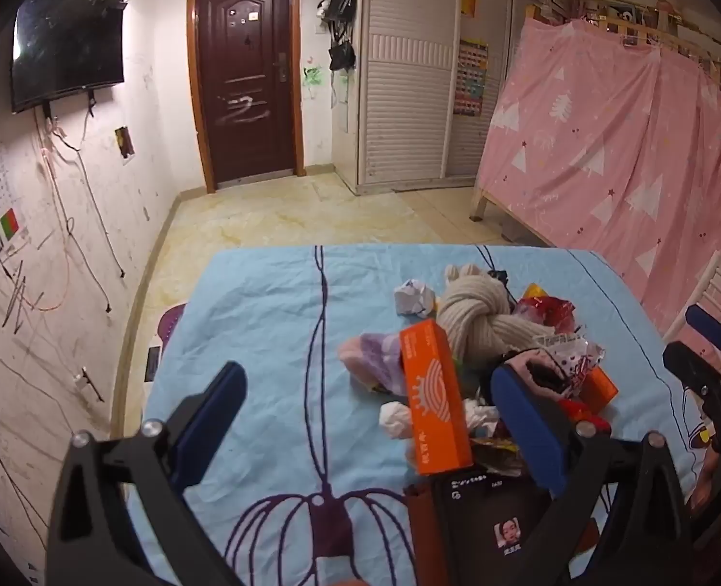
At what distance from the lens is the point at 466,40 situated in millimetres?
1548

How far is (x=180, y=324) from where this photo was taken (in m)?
0.253

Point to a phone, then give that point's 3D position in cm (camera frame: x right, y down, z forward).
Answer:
[493,526], at (7.6, 13.7, 12.0)

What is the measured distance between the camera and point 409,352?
0.178 meters

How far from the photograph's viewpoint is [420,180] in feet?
7.487

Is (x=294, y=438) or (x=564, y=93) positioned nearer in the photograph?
(x=294, y=438)

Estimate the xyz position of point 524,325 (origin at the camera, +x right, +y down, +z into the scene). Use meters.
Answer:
(0.128, 0.026, 0.207)

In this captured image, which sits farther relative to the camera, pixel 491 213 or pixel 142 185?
pixel 491 213

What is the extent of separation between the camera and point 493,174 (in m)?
1.653

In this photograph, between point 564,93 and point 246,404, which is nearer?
point 246,404

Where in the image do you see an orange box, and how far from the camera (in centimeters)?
(435, 396), 15.3 centimeters

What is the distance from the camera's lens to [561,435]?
0.061 m

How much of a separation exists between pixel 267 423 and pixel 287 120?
101.39 inches

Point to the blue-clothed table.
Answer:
[266,319]

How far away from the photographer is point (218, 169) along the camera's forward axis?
2.230 meters

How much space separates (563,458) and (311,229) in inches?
73.47

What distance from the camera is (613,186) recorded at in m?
0.959

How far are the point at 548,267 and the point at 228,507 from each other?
430 millimetres

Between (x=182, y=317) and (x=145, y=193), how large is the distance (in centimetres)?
183.5

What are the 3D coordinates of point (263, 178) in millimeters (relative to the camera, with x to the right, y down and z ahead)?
(-881, -1028, 2437)

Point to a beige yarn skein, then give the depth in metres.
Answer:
[478, 314], 0.210 metres
